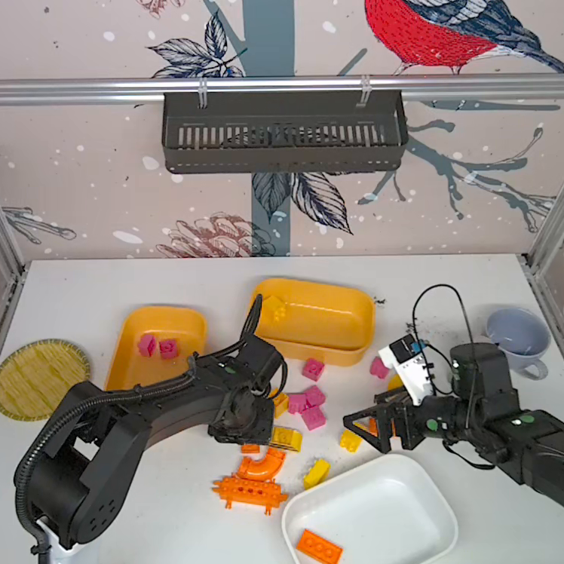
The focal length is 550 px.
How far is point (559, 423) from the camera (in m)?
0.62
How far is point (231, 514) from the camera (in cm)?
87.8
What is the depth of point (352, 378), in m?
1.05
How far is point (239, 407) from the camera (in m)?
0.72
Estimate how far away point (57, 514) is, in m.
0.50
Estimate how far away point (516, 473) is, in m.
0.61
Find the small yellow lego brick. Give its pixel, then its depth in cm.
(317, 473), 89.2 cm
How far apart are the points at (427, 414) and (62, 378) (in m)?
0.67
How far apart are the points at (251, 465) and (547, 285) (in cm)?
83.6
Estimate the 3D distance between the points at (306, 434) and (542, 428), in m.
0.43
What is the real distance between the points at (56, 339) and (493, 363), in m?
0.80
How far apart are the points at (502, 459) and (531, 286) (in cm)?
71.8
